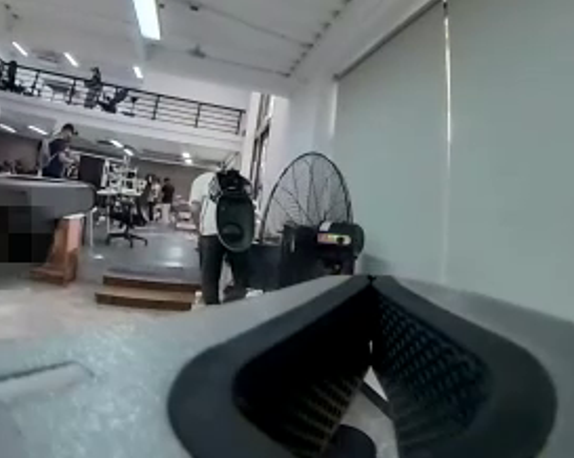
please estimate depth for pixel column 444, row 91 around 145.9 centimeters
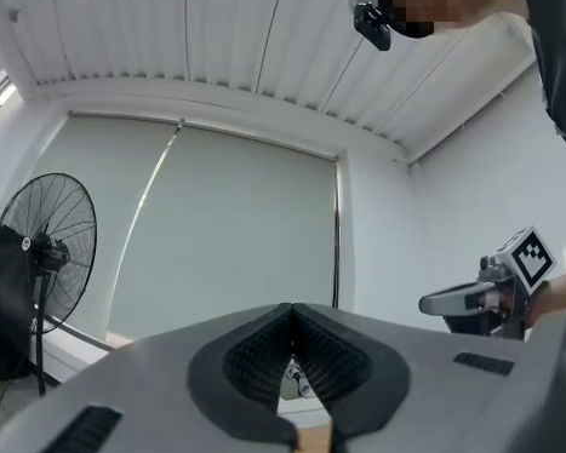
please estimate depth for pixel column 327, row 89 around 144.2 centimeters
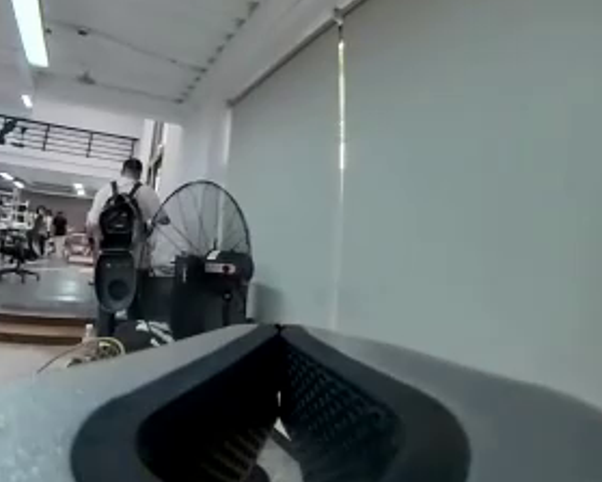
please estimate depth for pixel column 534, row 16 around 82.7 centimeters
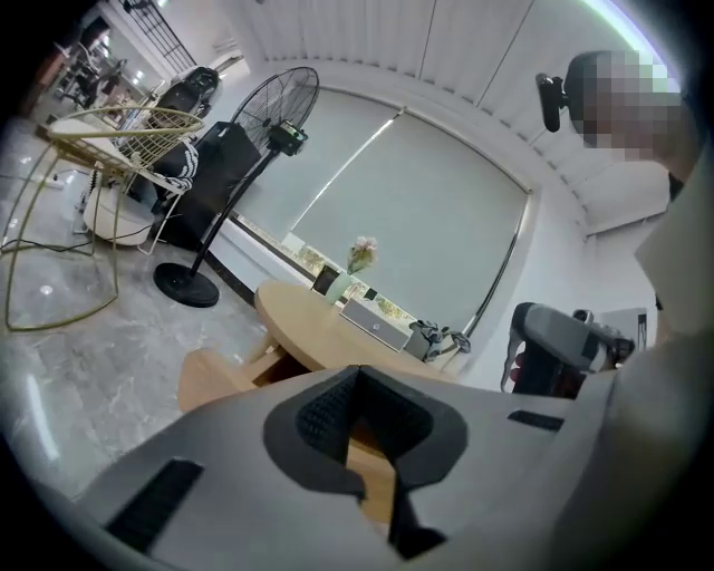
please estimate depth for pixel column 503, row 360 around 102.5 centimeters
